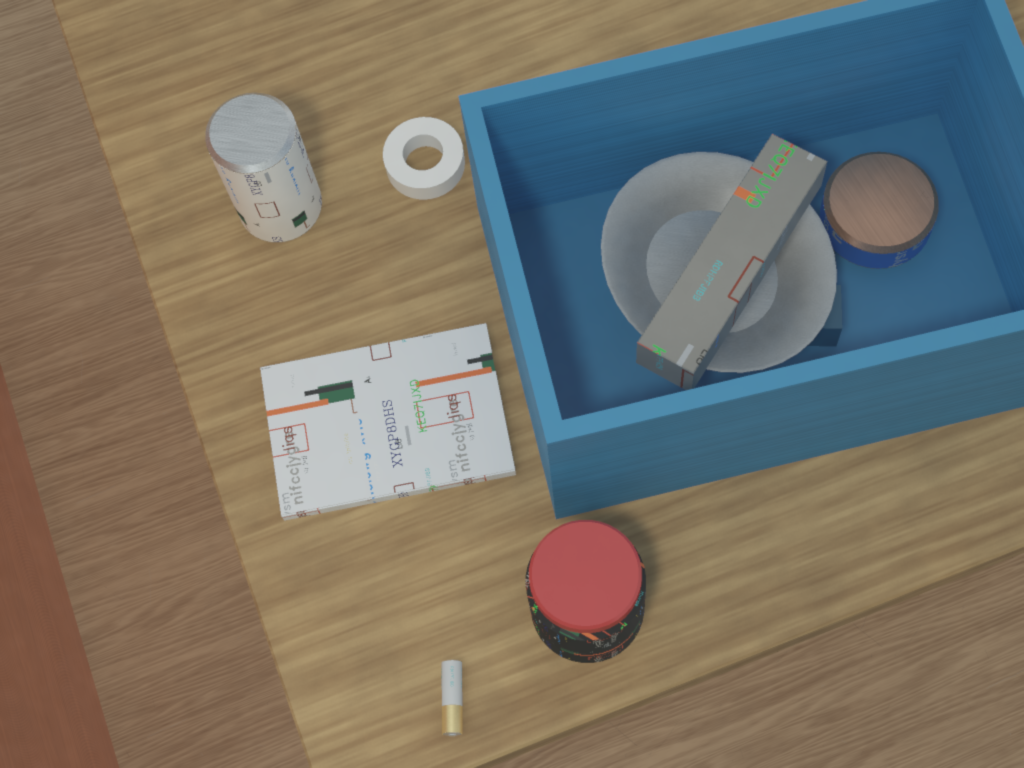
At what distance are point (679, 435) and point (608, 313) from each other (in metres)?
0.190

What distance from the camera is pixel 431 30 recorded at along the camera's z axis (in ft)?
4.474

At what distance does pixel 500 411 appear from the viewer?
123.0 cm

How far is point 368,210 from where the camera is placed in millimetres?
1308

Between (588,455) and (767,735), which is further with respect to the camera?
(767,735)

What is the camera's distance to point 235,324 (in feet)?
4.199

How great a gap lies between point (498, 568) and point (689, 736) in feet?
2.204

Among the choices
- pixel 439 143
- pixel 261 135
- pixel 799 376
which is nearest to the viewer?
pixel 799 376

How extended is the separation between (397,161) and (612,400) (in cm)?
25.6

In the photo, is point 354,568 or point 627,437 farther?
point 354,568

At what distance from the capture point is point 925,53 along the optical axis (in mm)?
1214

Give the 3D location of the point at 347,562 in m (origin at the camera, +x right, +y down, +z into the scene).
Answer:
(-0.119, 0.129, 1.207)

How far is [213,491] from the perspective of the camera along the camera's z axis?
192.2cm

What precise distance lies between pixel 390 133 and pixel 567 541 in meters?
0.405

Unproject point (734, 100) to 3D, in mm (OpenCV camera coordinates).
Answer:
(162, -206, 1213)

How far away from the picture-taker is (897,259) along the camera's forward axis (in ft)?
4.086

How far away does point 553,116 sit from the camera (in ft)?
3.853
